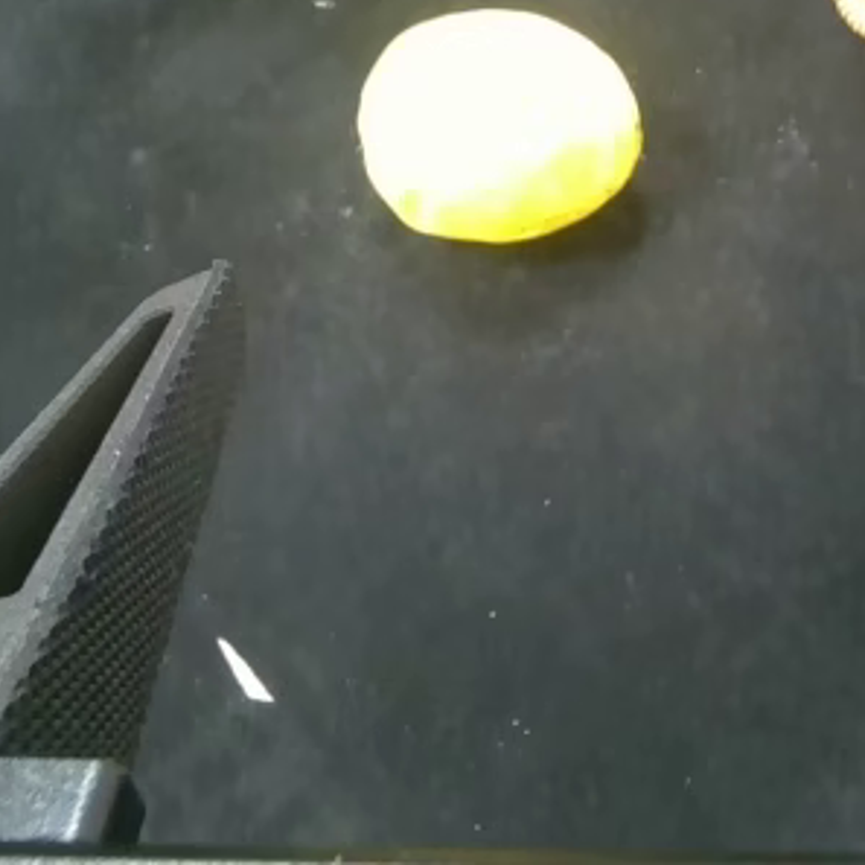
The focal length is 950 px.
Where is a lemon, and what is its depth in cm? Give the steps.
Location: (499, 123)
Edge pixels: (356, 126), (642, 126)
Size in the image = 642 - 356 = 286 px
Real size: about 8.1 cm
Depth = focal length * real size / size in the image = 950 * 8.1 / 286 = 26.9 cm
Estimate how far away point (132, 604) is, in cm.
9.2
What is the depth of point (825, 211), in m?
0.282
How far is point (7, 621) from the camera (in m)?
0.076
